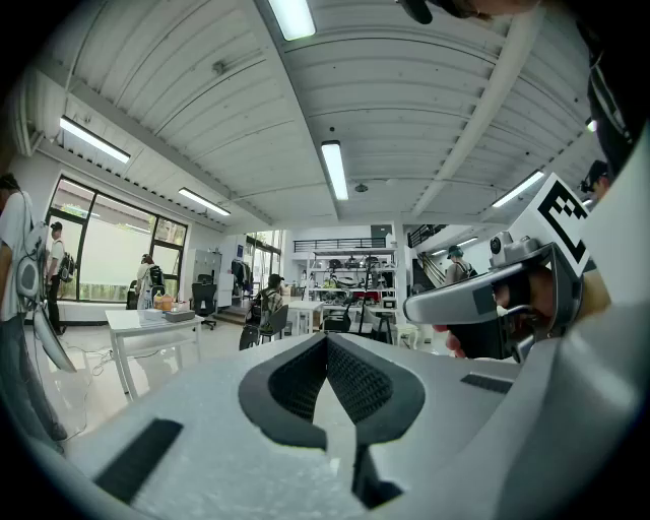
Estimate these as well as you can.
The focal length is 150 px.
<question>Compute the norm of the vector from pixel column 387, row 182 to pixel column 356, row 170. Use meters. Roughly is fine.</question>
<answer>about 0.5 m</answer>
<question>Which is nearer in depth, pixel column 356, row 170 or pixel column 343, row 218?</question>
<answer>pixel column 356, row 170</answer>
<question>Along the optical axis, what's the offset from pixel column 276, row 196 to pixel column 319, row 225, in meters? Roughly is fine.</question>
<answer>about 1.0 m</answer>
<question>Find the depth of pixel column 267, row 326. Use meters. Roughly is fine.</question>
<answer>about 2.0 m</answer>
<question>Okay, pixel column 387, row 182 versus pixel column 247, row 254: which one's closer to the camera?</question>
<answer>pixel column 387, row 182</answer>
